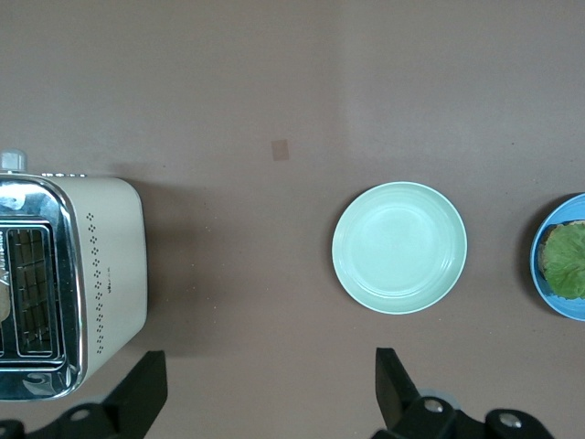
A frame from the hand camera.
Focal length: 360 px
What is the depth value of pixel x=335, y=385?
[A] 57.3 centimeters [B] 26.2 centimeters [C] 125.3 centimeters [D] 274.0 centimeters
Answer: A
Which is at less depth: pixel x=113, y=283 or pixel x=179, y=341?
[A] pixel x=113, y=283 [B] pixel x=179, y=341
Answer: A
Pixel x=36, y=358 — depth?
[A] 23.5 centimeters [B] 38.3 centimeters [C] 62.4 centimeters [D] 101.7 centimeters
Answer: B
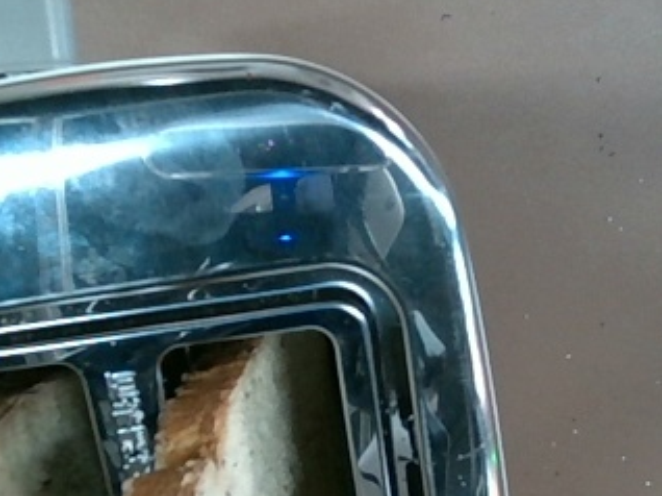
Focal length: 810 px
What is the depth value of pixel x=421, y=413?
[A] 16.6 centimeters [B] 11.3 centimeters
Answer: A
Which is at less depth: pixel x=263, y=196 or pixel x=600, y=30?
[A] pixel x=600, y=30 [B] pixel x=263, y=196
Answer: B
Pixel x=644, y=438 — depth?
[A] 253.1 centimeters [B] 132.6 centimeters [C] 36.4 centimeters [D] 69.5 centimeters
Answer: C
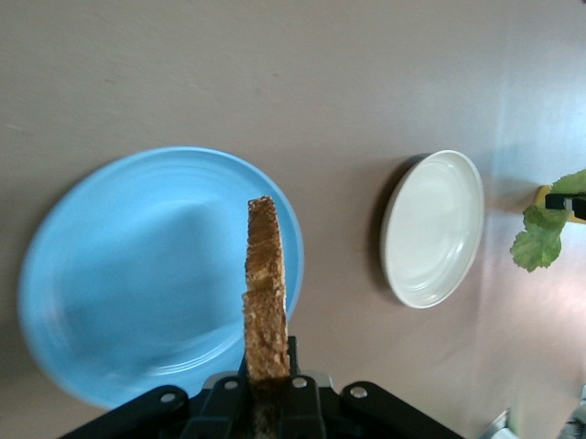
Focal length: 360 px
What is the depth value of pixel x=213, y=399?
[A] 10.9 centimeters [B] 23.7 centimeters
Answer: A
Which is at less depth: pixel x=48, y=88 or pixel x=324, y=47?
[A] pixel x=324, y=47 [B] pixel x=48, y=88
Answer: B
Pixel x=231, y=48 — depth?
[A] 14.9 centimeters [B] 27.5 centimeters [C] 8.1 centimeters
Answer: B
